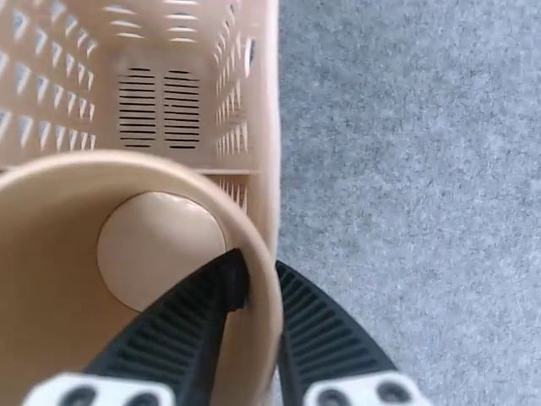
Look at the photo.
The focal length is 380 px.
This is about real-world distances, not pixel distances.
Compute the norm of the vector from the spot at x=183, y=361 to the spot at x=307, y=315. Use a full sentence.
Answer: The vector from the spot at x=183, y=361 to the spot at x=307, y=315 has a length of 3.4 cm.
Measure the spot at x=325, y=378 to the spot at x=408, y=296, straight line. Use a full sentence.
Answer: The Euclidean distance from the spot at x=325, y=378 to the spot at x=408, y=296 measures 24.2 cm.
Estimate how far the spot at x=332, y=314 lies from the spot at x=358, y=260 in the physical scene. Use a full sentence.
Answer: A string stretched from the spot at x=358, y=260 to the spot at x=332, y=314 would measure 19.6 cm.
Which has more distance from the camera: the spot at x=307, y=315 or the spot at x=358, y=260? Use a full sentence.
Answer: Depth comparison of the spot at x=358, y=260 and the spot at x=307, y=315: the farther is the spot at x=358, y=260.
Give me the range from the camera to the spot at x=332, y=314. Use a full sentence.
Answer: The spot at x=332, y=314 appears at a camera distance of 10.2 cm.
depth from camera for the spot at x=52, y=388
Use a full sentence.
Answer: In this image, the depth of the spot at x=52, y=388 is roughly 7.4 cm.
